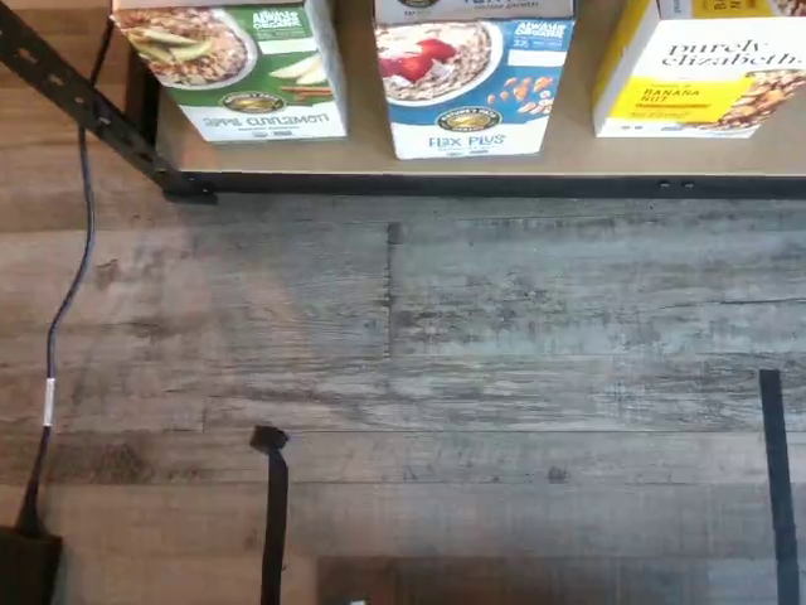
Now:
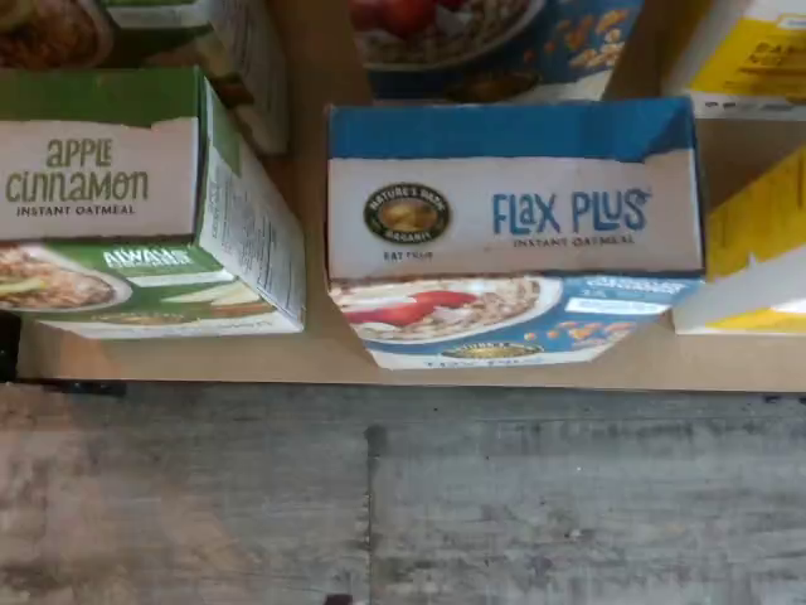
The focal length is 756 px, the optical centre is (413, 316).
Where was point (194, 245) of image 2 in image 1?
[303, 7]
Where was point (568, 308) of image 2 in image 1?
[509, 62]
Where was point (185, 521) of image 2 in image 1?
[260, 288]
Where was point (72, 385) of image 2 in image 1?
[188, 180]
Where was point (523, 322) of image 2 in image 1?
[485, 80]
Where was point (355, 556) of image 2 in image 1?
[379, 310]
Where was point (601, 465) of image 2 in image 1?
[550, 247]
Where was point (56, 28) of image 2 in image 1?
out of view
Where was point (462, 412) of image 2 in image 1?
[454, 213]
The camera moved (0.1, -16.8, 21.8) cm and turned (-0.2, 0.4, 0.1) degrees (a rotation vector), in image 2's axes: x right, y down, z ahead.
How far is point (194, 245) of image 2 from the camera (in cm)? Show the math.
Match in image 1: (303, 7)
Lens distortion: small
Corrected for the turn = (303, 7) rotated by (0.2, -0.4, -0.1) degrees = (297, 4)
Parallax in y = 4 - 245 = -241 px
Pixels from centre = 4 - 316 = -312 px
Depth = (focal length * move down - pixels from centre * move ahead) / parallax = (756 * (-16.8) - (-312) * 21.8) / (-241) = (-12700.8 - (-6801.6)) / (-241) = -5899.2 / (-241) = 24.5 cm
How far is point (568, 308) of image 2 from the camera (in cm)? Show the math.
Match in image 1: (509, 62)
Lens distortion: small
Corrected for the turn = (509, 62) rotated by (0.2, -0.4, -0.1) degrees = (503, 59)
Parallax in y = 59 - 308 = -249 px
Pixels from centre = 59 - 316 = -257 px
Depth = (focal length * move down - pixels from centre * move ahead) / parallax = (756 * (-16.8) - (-257) * 21.8) / (-249) = (-12700.8 - (-5602.6)) / (-249) = -7098.2 / (-249) = 28.5 cm
